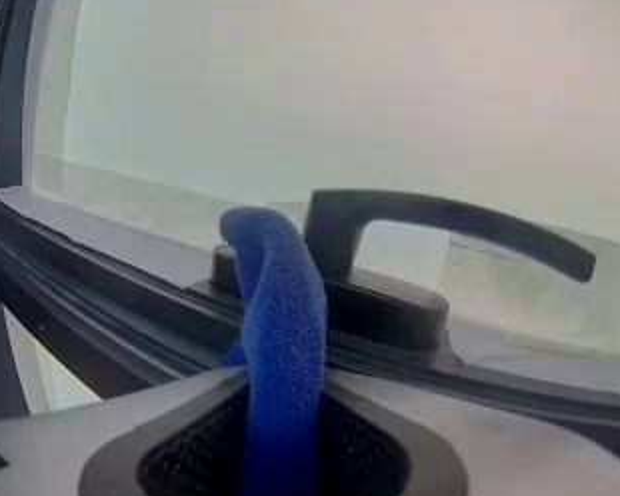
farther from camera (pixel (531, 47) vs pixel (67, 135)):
Pixel (67, 135).
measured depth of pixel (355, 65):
5.7 in.
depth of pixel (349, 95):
5.9 in.
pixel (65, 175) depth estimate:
9.8 in.
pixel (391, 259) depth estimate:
6.3 in.
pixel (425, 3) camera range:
4.9 in.
